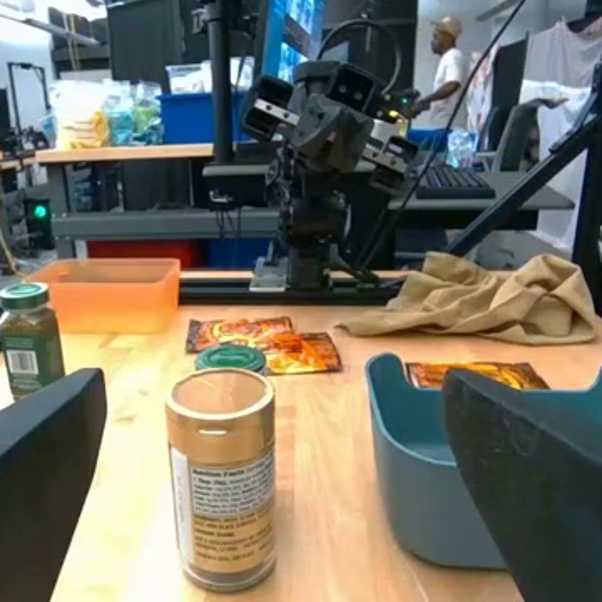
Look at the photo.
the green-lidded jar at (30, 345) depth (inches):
20
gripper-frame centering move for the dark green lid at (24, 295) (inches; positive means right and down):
(-8, 4)
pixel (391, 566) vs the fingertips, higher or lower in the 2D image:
lower
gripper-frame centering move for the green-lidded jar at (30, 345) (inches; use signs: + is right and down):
(-7, 6)
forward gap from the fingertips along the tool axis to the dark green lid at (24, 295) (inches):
14
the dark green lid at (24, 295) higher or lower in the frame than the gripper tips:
higher
